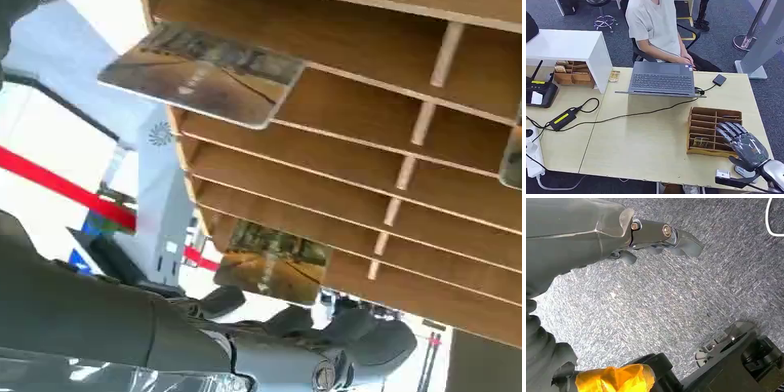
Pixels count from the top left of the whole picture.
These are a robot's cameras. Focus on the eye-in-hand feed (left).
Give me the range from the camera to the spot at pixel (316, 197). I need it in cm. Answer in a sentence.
Looking through the camera, the spot at pixel (316, 197) is about 21.2 cm away.
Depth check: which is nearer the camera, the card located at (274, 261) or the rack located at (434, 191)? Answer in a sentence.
In the depth comparison of the card located at (274, 261) and the rack located at (434, 191), the closer one is the rack.
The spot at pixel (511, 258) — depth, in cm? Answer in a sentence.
The spot at pixel (511, 258) is at a depth of 18.9 cm.
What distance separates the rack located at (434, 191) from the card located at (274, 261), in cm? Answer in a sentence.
A string stretched from the rack located at (434, 191) to the card located at (274, 261) would measure 9.4 cm.
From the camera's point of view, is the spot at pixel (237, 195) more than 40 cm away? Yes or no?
No.
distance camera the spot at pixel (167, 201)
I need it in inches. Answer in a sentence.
The spot at pixel (167, 201) lies at roughly 57.8 in from the camera.
